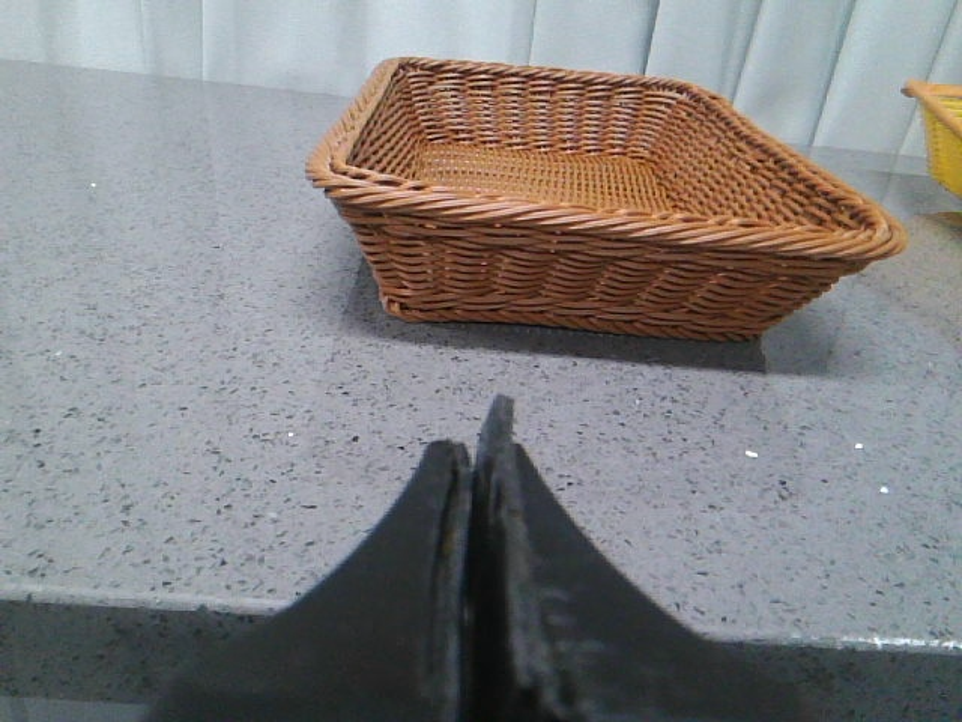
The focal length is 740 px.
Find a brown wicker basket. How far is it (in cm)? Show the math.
Pixel: (602, 257)
Edge pixels: (313, 183), (895, 218)
Apparent size = √((895 - 313)² + (218 - 183)²) = 583 px
Actual size ≈ 23.3 cm
Distance from the camera = focal length × actual size / apparent size = 740 × 23.3 / 583 = 29.6 cm
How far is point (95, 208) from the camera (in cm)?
40.2
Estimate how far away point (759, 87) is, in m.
0.745
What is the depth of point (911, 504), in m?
0.245
